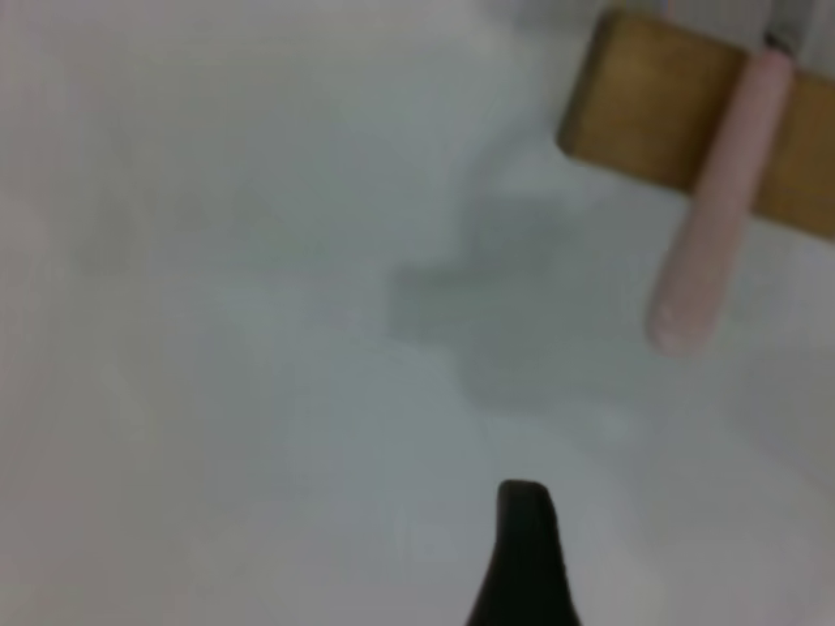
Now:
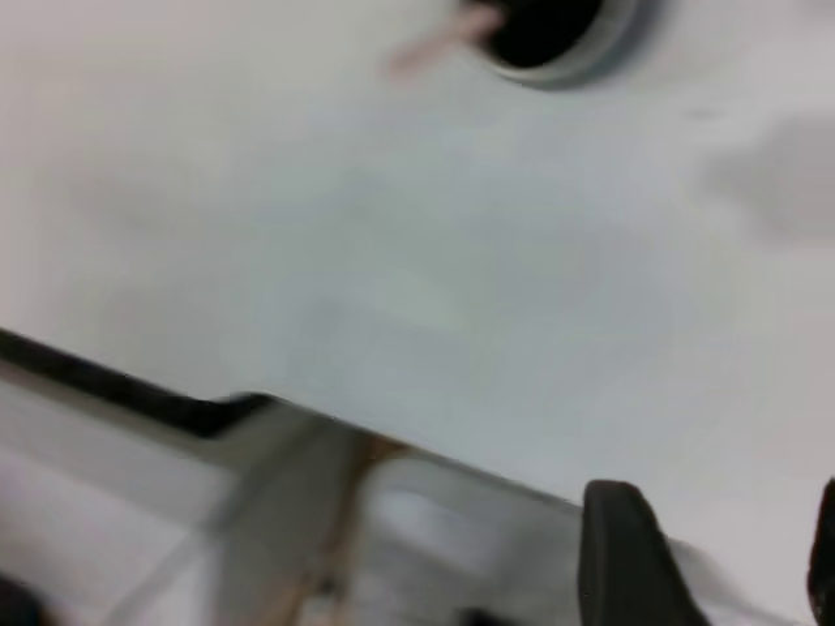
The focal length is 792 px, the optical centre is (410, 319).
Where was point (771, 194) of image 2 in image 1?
[176, 187]
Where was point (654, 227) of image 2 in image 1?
out of view
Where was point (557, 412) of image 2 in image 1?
out of view
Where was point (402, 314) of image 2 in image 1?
out of view
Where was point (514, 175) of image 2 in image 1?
out of view
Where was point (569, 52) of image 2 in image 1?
out of view
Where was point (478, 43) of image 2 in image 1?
out of view
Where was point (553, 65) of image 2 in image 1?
out of view
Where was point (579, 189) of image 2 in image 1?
out of view
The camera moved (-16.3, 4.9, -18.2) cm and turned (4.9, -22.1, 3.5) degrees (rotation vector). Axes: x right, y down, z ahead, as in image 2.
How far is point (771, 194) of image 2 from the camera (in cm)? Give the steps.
Match in image 1: (176, 187)
Lens distortion: small
With the camera's turn undone = (176, 187) rotated by (-4.9, 22.1, -3.5) degrees = (484, 265)
Shift in x = 484 - 771 = -287 px
Pixels from centre = 484 - 410 = 74 px
Depth = (focal length × move right - pixels from centre × move ahead) / shift = (792 × (-16.3) - 74 × (-18.2)) / (-287) = (-12909.6 - (-1346.8)) / (-287) = -11562.8 / (-287) = 40.3 cm
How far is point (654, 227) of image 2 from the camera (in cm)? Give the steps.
Match in image 1: out of view, so can't triangulate
Estimated depth ≈ 43.8 cm
